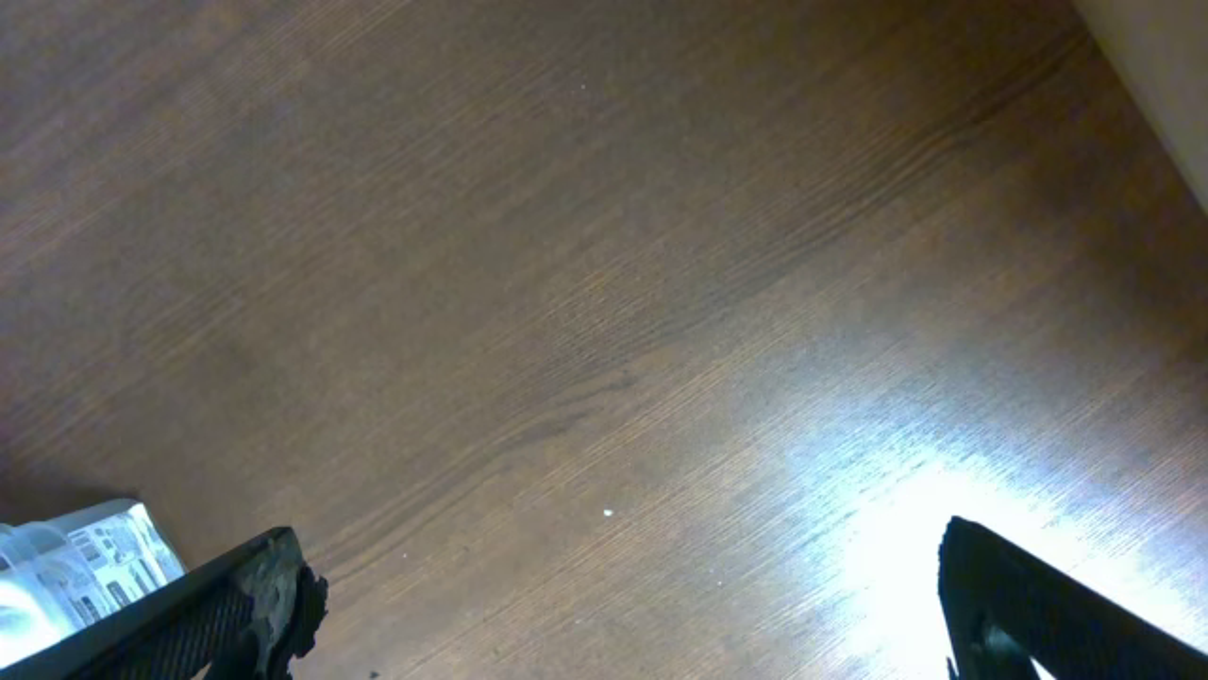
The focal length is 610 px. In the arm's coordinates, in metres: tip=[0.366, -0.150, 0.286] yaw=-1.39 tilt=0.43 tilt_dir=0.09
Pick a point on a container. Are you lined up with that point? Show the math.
Container: at (89, 560)
Where the gripper would land: (579, 394)
Error right in the picture ≈ -0.266 m
Error up in the picture ≈ -0.089 m
Picture right, in the arm's axes = (cos(yaw), sin(yaw)) = (cos(-1.39), sin(-1.39)) = (0.180, -0.984)
Picture up, in the arm's axes = (-sin(yaw), cos(yaw)) = (0.984, 0.180)
Move = error right · picture right + error up · picture up = -0.266 · (0.180, -0.984) + (-0.089) · (0.984, 0.180) = (-0.135, 0.246) m
Goal = tip + move = (0.366, -0.150) + (-0.135, 0.246) = (0.231, 0.096) m
Distance to move = √((-0.135)² + 0.246²) = 0.281 m
Lined up (within 0.02 m)? 0.281 ≥ 0.02, so no
